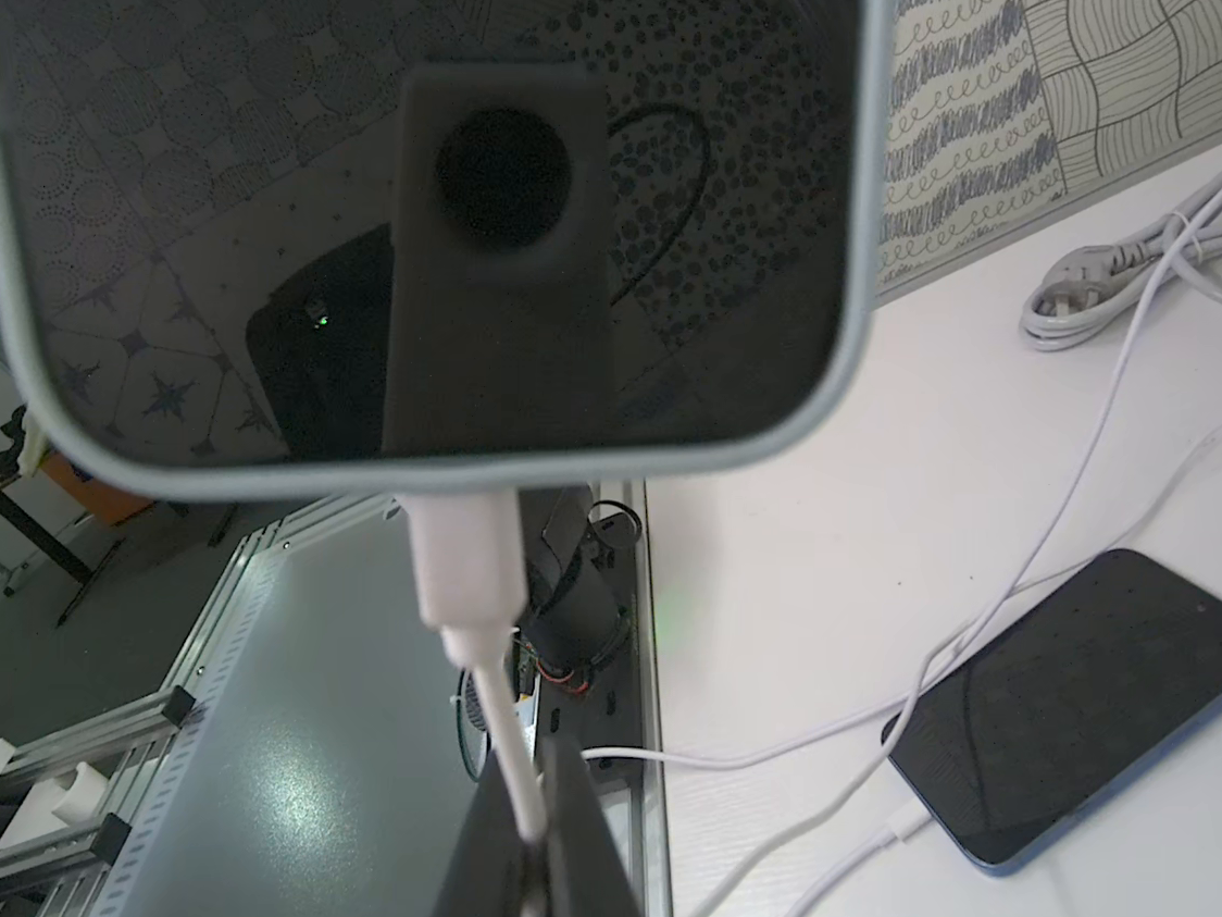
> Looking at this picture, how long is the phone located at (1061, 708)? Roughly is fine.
Approx. 0.15 m
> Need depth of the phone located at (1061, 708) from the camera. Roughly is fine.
Approx. 0.31 m
